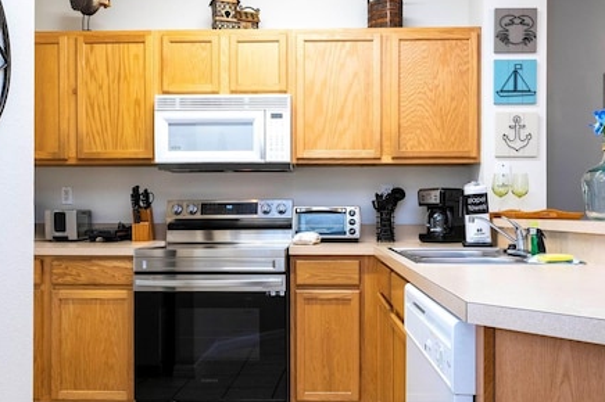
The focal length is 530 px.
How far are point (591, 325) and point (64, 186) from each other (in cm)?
319

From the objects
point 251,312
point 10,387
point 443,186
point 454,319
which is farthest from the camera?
point 443,186

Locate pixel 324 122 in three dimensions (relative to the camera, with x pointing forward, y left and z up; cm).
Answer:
(302, -12, 45)

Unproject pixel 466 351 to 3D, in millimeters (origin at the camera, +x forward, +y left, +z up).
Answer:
(1056, -329, -302)

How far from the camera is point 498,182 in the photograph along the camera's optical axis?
2806mm

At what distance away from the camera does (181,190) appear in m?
3.32

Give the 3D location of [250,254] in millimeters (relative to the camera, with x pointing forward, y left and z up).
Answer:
(2628, 261, -267)

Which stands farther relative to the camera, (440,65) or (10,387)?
(440,65)

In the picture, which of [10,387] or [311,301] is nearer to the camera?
[10,387]

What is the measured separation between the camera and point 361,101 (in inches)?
119

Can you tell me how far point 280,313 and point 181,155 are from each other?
1046mm

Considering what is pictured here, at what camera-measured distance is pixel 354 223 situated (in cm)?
305

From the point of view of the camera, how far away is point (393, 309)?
6.88 feet

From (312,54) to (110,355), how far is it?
1.96 metres

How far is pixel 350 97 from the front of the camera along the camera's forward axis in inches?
119

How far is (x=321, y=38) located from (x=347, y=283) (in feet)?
4.55

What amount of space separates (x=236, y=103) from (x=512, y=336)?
7.38 feet

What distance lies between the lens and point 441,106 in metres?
2.99

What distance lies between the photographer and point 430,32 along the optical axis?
3.00 metres

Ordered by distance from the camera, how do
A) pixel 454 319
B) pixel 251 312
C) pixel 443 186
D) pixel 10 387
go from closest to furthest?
1. pixel 454 319
2. pixel 10 387
3. pixel 251 312
4. pixel 443 186

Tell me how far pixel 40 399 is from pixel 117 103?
5.42ft

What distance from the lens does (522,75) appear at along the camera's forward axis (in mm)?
2942

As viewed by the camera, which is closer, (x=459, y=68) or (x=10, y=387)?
(x=10, y=387)
